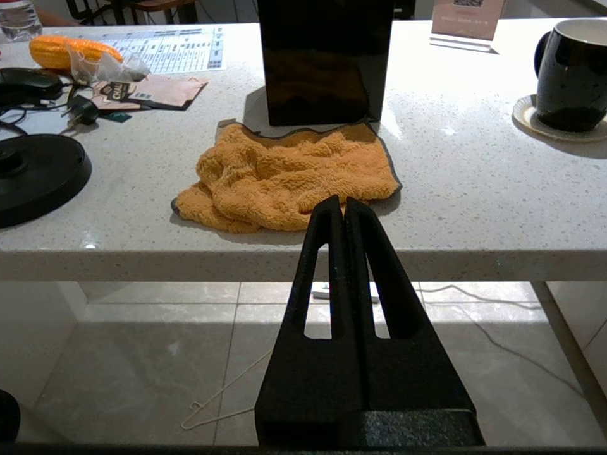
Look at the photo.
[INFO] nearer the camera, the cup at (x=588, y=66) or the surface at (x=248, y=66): cup at (x=588, y=66)
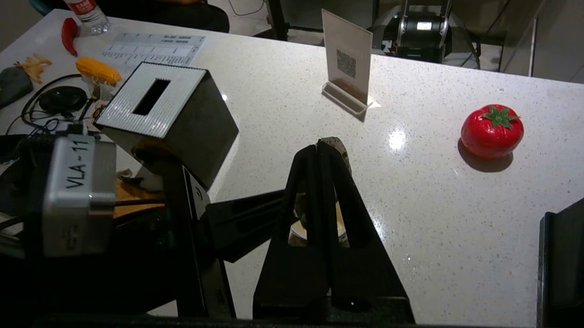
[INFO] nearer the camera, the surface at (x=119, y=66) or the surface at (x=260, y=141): surface at (x=260, y=141)
